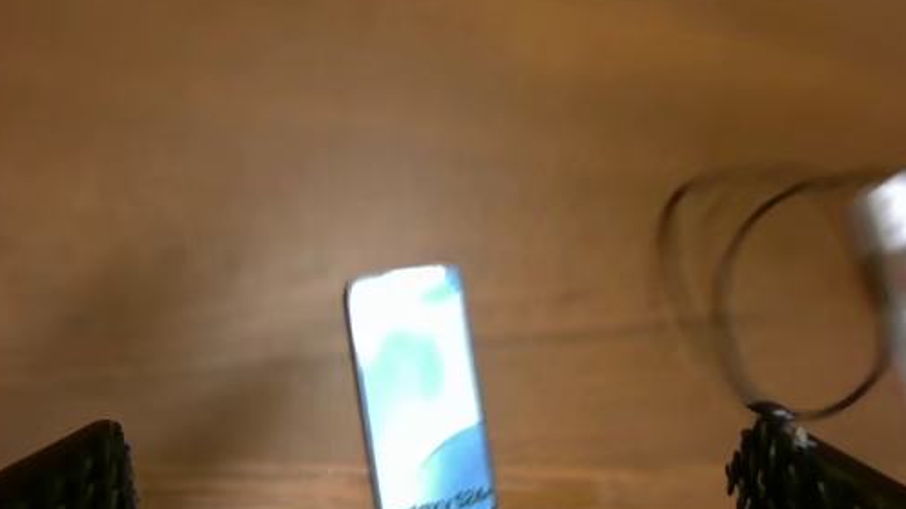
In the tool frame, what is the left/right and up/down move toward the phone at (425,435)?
Right 0.2 inches, down 7.7 inches.

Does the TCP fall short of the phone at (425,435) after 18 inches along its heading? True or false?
False.

